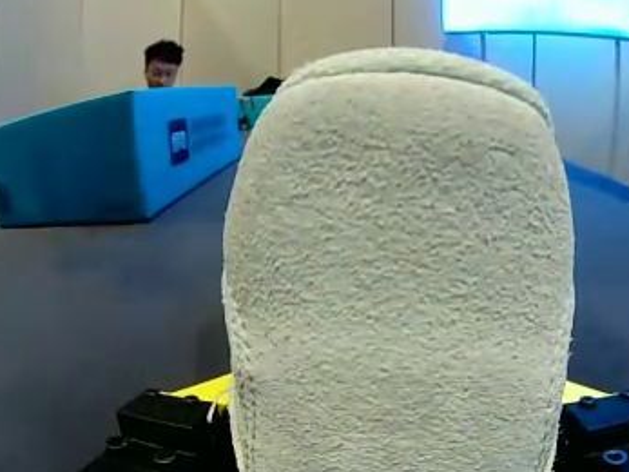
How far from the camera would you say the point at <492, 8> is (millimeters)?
approximately 1398 mm
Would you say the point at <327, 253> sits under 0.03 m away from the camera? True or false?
false
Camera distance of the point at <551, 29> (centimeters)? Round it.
approximately 123 cm
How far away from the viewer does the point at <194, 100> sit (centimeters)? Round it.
approximately 51 cm
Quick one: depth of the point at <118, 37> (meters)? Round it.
approximately 2.07 m
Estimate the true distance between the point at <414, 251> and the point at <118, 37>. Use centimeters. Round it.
approximately 276 cm
